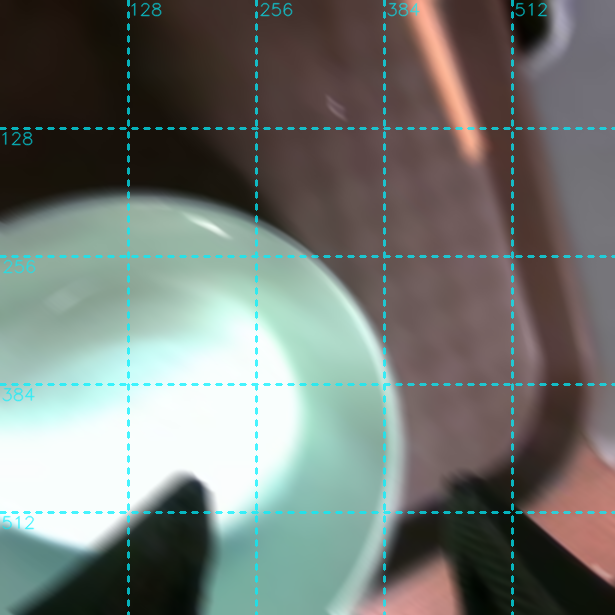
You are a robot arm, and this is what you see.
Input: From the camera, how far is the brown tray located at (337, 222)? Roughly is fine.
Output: 19 centimetres.
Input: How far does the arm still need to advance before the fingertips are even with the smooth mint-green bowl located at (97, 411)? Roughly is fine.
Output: 5 centimetres.
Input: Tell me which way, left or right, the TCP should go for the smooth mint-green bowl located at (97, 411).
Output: Left.
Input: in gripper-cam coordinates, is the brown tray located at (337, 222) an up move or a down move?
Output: Up.
